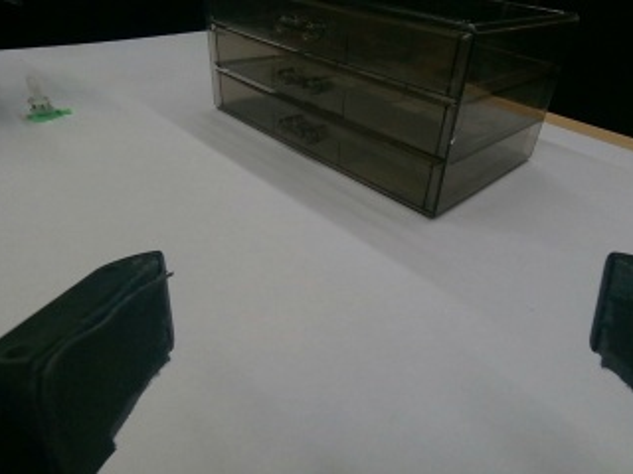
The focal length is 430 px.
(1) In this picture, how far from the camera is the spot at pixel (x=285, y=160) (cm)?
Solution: 30.5 cm.
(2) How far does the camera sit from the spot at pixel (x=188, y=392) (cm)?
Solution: 15.4 cm.
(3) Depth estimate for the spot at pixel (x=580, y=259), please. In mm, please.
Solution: 218 mm.
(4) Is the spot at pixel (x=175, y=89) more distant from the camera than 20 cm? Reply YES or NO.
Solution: YES.
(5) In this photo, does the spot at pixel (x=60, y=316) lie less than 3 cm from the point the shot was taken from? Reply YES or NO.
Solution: NO.
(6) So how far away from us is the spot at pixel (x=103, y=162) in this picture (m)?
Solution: 0.296 m.
